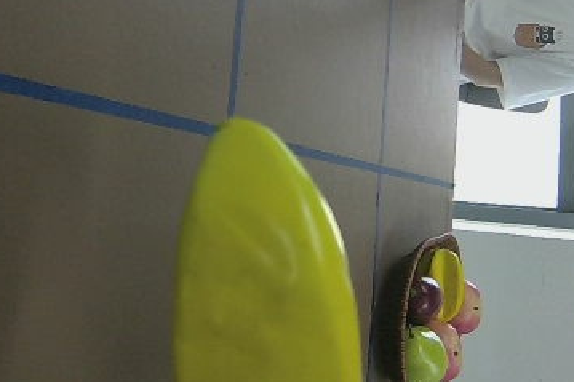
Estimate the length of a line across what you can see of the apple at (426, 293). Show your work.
Actual span ≈ 5.9 cm
Edge pixels: (426, 275), (426, 322)
Span in the image = 322 - 275 = 47 px
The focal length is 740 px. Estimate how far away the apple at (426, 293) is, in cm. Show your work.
Distance from the camera = focal length * actual span / span in the image = 740 * 5.9 / 47 = 92.9 cm
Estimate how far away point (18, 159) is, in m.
0.432
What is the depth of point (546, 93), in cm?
228.3
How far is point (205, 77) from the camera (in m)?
0.603
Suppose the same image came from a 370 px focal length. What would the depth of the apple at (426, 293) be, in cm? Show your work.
Distance from the camera = focal length * actual span / span in the image = 370 * 5.9 / 47 = 46.4 cm
